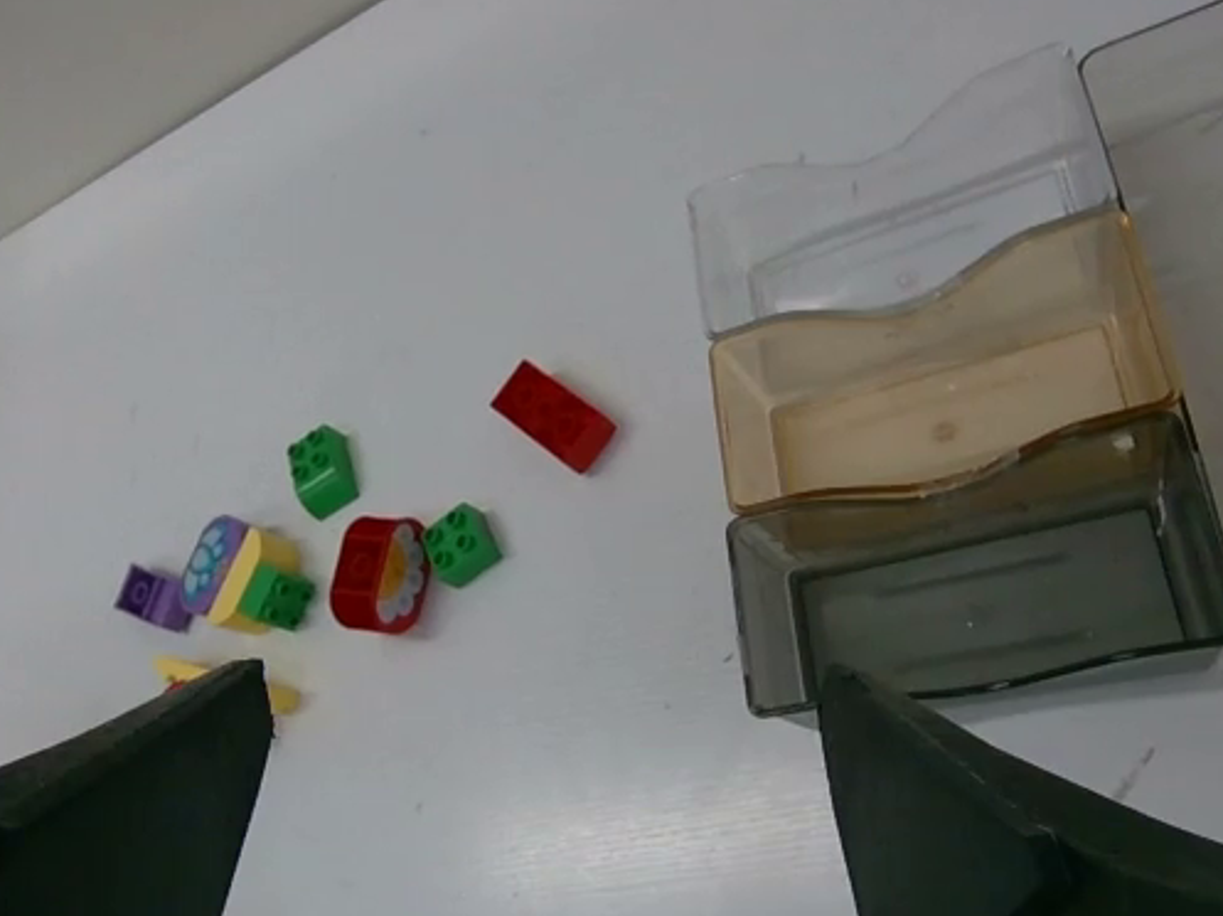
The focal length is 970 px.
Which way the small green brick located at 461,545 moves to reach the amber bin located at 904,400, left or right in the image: right.
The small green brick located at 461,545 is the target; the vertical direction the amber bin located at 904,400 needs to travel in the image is down.
